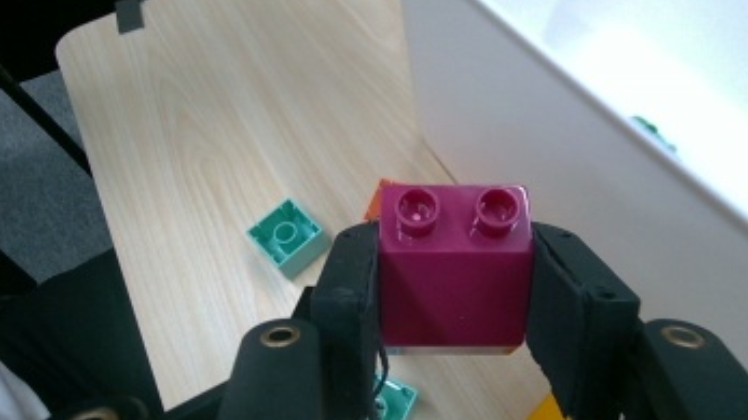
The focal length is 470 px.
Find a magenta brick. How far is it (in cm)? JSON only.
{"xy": [453, 250], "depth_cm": 9.1}
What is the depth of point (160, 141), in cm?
32.9
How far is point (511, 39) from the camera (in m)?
0.144
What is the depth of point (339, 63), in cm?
35.3
